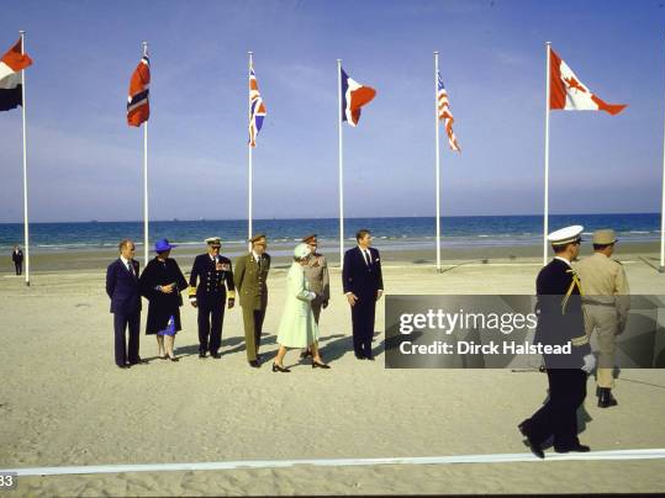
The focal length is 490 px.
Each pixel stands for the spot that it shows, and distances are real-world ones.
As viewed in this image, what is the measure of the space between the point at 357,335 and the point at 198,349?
2959 mm

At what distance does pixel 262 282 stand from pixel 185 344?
2.58 meters

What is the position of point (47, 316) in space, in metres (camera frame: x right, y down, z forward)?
(-7.15, 1.69, 12.17)

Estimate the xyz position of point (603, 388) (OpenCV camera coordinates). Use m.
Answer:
(3.05, 1.58, 5.67)

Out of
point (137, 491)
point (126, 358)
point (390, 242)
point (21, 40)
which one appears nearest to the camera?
point (137, 491)

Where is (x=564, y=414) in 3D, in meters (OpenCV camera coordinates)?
(2.01, 1.44, 4.35)

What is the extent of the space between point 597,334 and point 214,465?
4.13 meters

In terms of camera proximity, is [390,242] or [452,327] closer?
[452,327]

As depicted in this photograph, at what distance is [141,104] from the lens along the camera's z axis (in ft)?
52.9

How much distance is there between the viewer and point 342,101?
19.5 m

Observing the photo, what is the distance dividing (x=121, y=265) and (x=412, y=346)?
509 centimetres

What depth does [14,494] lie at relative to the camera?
374 centimetres

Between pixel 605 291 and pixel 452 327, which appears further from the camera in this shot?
pixel 452 327

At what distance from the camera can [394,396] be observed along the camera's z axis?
617 centimetres

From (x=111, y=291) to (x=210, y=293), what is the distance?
1.48 meters

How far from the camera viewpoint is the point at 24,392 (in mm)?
6271

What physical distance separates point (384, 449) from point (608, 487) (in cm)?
180

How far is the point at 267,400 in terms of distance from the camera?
6051mm

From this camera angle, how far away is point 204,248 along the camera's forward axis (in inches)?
1792

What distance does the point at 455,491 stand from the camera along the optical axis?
380 centimetres

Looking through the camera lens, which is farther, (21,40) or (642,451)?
(21,40)

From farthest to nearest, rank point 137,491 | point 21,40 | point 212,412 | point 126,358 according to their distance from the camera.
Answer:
point 21,40, point 126,358, point 212,412, point 137,491

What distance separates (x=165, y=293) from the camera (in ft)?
25.5
